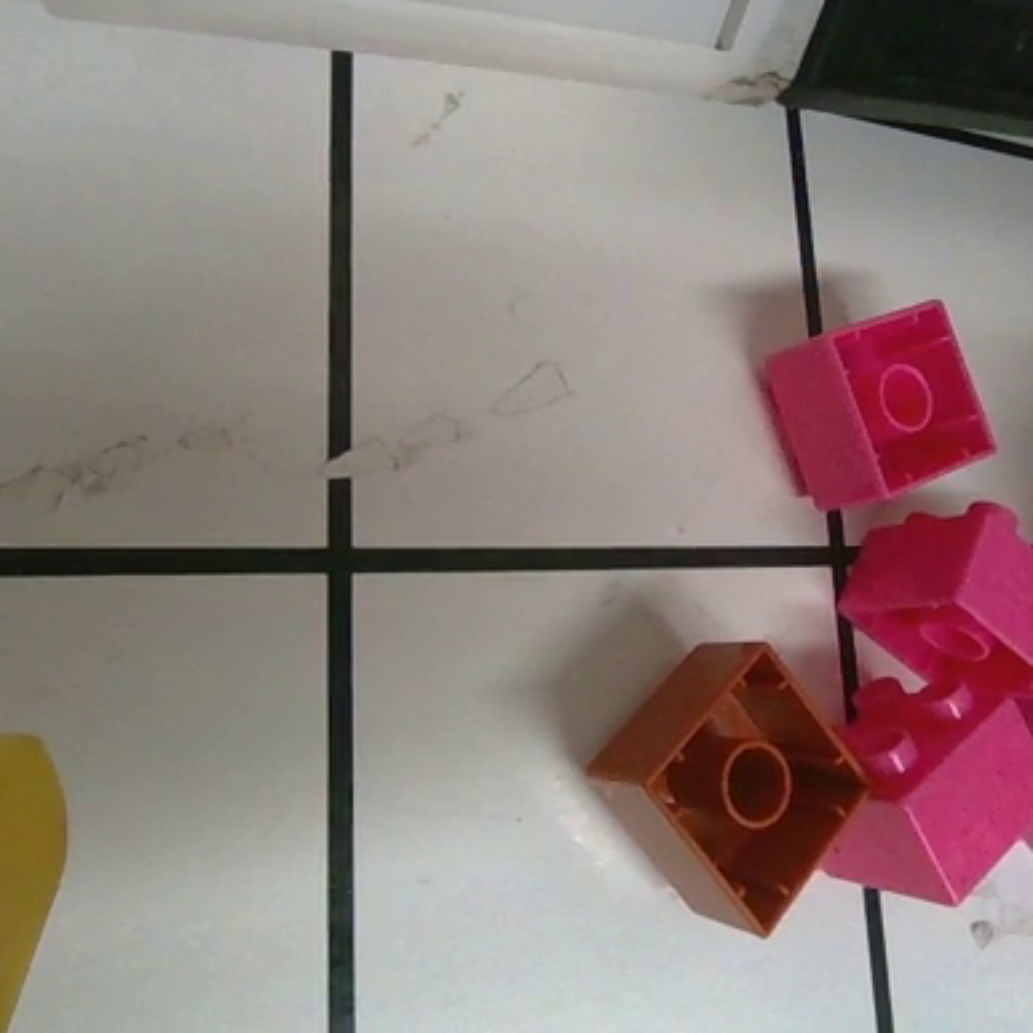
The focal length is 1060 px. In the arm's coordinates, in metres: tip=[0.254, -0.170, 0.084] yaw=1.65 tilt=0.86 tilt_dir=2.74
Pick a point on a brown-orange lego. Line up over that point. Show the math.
Brown-orange lego: pixel (742, 785)
Where the gripper would land: (334, 750)
Error right in the picture ~ 0.065 m
Error up in the picture ~ -0.006 m
Picture right, in the arm's axes = (cos(yaw), sin(yaw)) = (cos(1.65), sin(1.65)) = (-0.079, 0.997)
Picture up, in the arm's axes = (-sin(yaw), cos(yaw)) = (-0.997, -0.079)
Move = error right * picture right + error up * picture up = 0.065 * (-0.079, 0.997) + (-0.006) * (-0.997, -0.079) = (0.001, 0.065) m
New position = tip + move = (0.254, -0.170) + (0.001, 0.065) = (0.255, -0.105) m
Distance to move = sqrt(0.001**2 + 0.065**2) = 0.065 m
Lined up already (within 0.02 m)? 0.065 >= 0.02, so no
